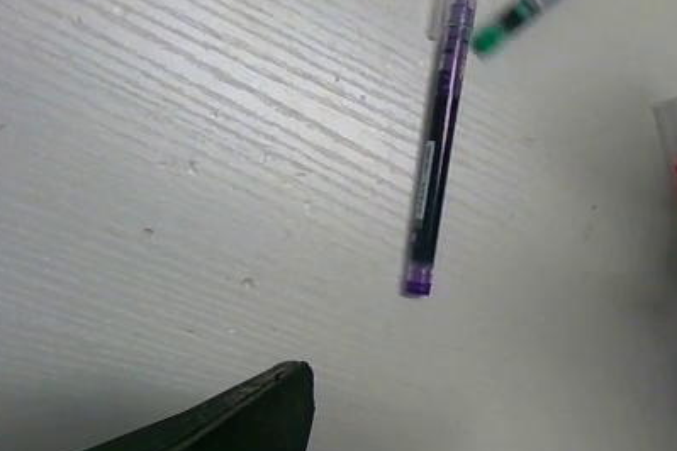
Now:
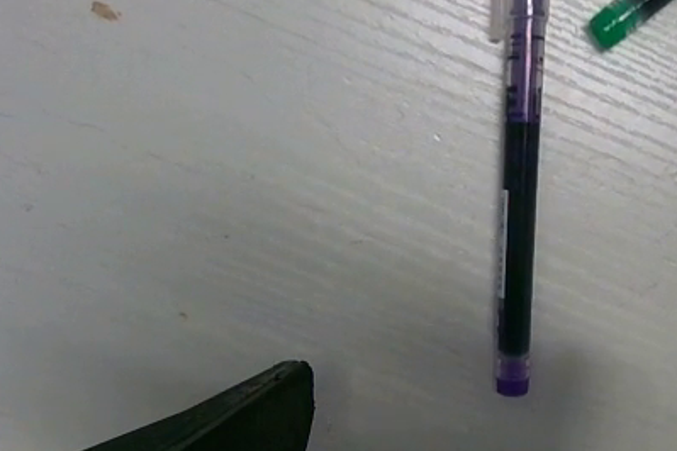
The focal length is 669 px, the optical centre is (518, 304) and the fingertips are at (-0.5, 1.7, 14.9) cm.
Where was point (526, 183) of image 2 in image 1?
[447, 136]
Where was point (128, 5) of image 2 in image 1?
out of view
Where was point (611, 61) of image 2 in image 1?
[485, 66]
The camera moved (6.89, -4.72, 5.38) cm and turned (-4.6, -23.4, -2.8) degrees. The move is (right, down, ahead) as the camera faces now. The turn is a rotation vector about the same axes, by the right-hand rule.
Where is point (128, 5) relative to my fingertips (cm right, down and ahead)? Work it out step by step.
Same point in image 1: out of view, so can't triangulate
Depth ≈ 16.6 cm
Right of the camera = (x − centre x) × depth / focal length = (128 − 518) × 16.6 / 669 = -9.7 cm
Down from the camera = (y − centre y) × depth / focal length = (5 − 304) × 16.6 / 669 = -7.4 cm
From the fingertips = (right, down, depth) − fingertips = (-9.7, -7.4, 16.6) − (-0.5, 1.7, 14.9) = (-9.2, -9.1, 1.7) cm
Between the fingers? no
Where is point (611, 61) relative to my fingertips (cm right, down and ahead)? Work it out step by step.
Same point in image 1: (485, 66)
Lens distortion: small
Without the rotation = (485, 66) rotated by (4.6, 23.4, 2.8) degrees = (788, -11)
Parallax in x = 788 − 611 = 177 px
Pixels from centre = 788 − 518 = 270 px
Depth = (focal length × move right − pixels from centre × move ahead) / parallax = (669 × 6.89 − 270 × 5.38) / 177 = (4609.41 − 1452.6) / 177 = 3156.81 / 177 = 17.8 cm
Right of the camera = (x − centre x) × depth / focal length = (611 − 518) × 17.8 / 669 = 2.5 cm
Down from the camera = (y − centre y) × depth / focal length = (61 − 304) × 17.8 / 669 = -6.5 cm
From the fingertips = (right, down, depth) − fingertips = (2.5, -6.5, 17.8) − (-0.5, 1.7, 14.9) = (3.0, -8.2, 2.9) cm
Between the fingers? no
